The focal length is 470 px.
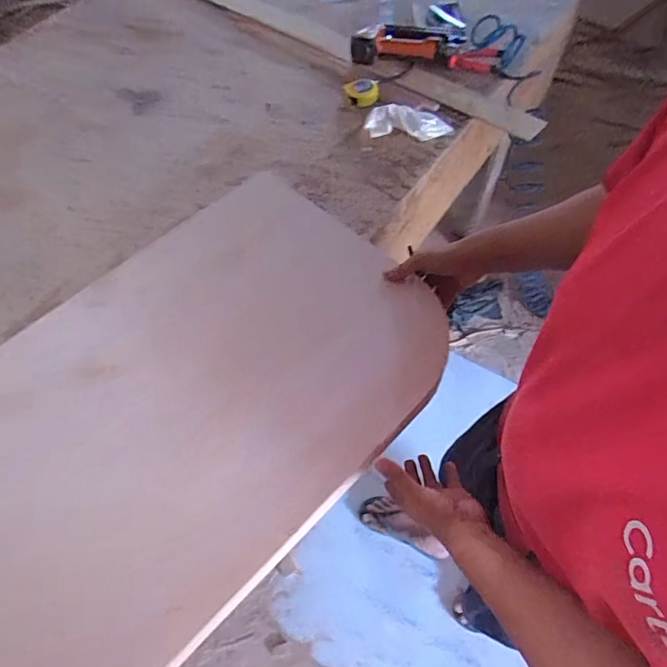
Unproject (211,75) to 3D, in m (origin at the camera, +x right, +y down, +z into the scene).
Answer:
(-0.288, -0.607, 1.102)

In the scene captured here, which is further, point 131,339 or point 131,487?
point 131,339

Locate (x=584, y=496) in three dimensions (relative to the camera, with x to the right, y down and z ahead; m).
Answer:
(0.161, 0.104, 0.299)

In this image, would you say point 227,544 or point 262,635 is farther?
point 262,635

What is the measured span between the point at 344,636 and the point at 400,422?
88.9cm

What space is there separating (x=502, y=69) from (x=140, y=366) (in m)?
0.968

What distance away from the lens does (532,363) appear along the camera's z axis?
40.6 cm

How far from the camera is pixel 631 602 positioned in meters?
0.252

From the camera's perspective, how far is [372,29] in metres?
1.053

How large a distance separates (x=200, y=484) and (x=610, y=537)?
47.5 centimetres

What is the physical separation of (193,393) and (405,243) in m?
0.574

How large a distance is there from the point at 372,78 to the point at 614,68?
1.694m

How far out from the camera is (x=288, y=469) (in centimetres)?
59.7

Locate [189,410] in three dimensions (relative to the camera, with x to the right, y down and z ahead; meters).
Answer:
(-0.202, 0.109, 0.659)

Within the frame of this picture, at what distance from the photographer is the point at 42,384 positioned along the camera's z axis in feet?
2.195

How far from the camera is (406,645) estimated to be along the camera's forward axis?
46.74 inches

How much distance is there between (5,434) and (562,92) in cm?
232.1

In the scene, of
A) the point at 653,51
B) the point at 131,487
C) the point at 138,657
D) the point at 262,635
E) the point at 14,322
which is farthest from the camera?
the point at 653,51

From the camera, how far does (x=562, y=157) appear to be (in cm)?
203.4

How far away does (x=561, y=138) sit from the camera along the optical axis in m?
2.035

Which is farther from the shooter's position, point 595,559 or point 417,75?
point 417,75

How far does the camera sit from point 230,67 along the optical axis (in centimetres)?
110.4

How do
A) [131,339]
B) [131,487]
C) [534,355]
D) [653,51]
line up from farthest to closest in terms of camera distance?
[653,51]
[131,339]
[131,487]
[534,355]
